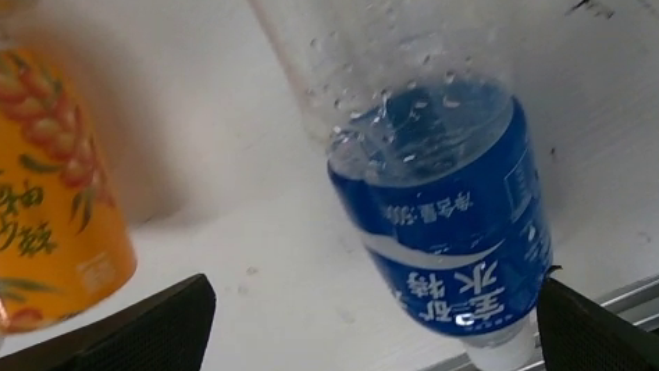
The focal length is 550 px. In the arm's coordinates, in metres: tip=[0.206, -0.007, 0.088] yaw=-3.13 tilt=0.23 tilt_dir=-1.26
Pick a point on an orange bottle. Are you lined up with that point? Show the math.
Orange bottle: at (42, 249)
Going straight down, the gripper lands at: (381, 238)
Offset right in the picture ≈ -0.112 m
Offset up in the picture ≈ -0.010 m
Picture right, in the arm's axes = (cos(yaw), sin(yaw)) = (cos(-3.13), sin(-3.13)) = (-1.000, -0.012)
Picture up, in the arm's axes = (-sin(yaw), cos(yaw)) = (0.012, -1.000)
Move = offset right × picture right + offset up × picture up = -0.112 × (-1.000, -0.012) + (-0.010) × (0.012, -1.000) = (0.112, 0.011) m
New position = tip + move = (0.206, -0.007) + (0.112, 0.011) = (0.318, 0.004) m
Length of the move = √(0.112² + 0.011²) = 0.113 m
Lined up (within 0.02 m)? 0.113 ≥ 0.02, so no
